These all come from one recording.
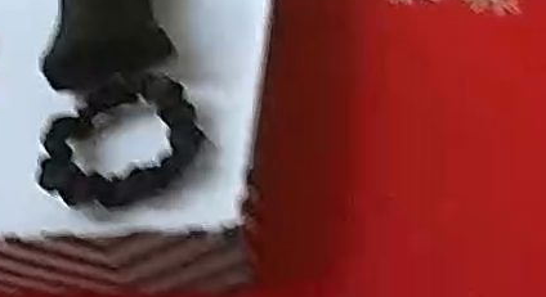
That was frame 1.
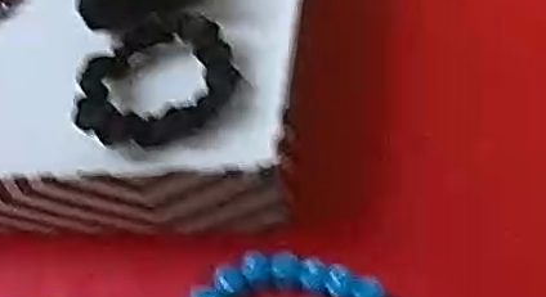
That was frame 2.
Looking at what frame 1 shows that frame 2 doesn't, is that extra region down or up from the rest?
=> up
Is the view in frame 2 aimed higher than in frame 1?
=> no
